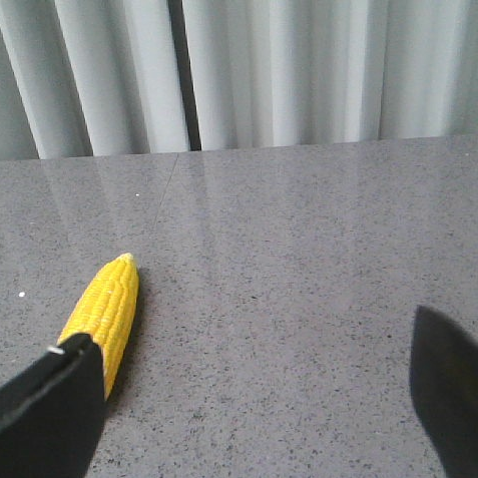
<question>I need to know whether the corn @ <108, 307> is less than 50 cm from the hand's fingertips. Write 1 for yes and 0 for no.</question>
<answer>1</answer>
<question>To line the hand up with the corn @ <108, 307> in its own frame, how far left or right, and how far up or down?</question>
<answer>11.9 cm to the left; 12.7 cm down</answer>
